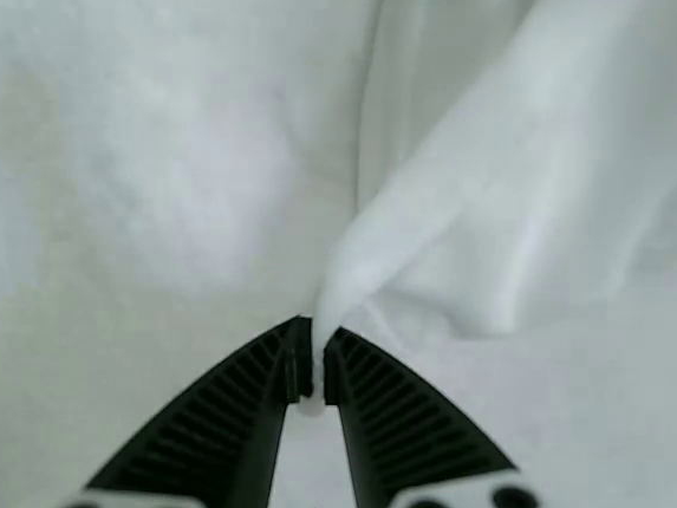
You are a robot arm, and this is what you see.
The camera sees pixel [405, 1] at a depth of 4.9 inches.
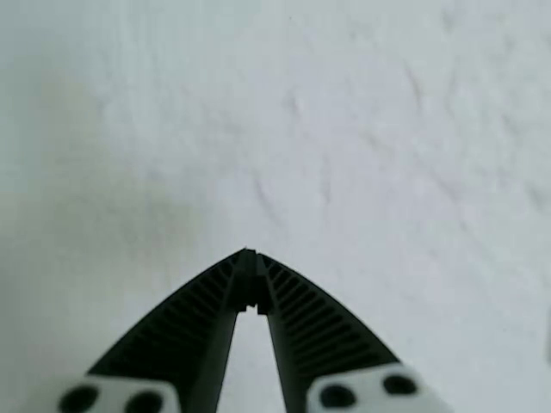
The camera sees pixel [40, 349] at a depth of 8.0 inches.
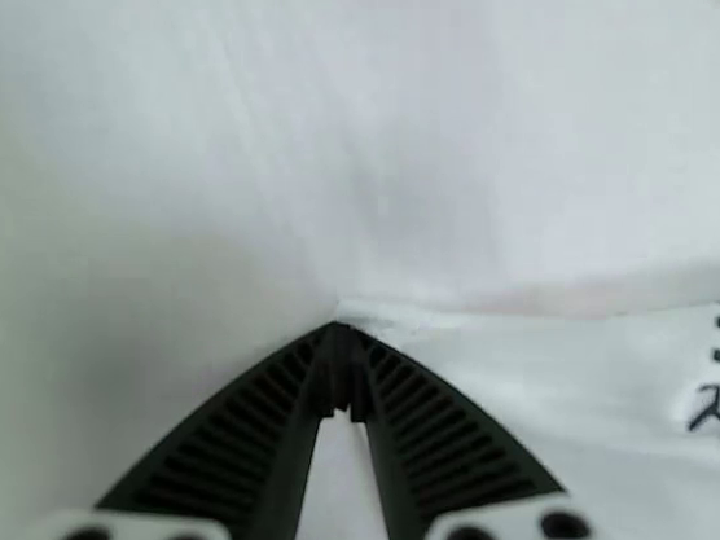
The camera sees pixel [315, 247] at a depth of 5.1 inches.
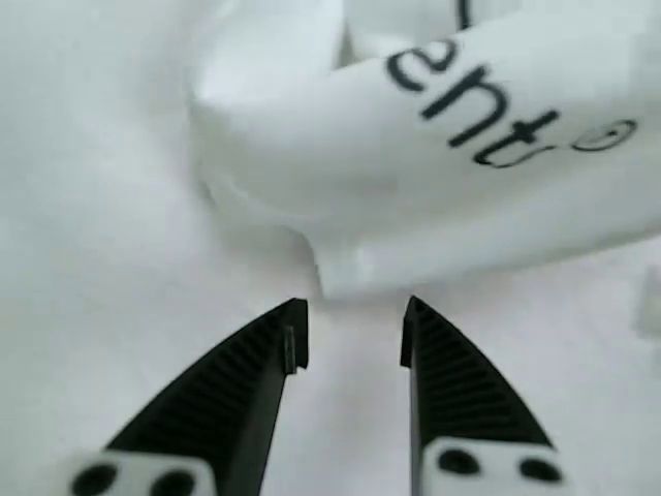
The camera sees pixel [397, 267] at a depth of 5.6 inches.
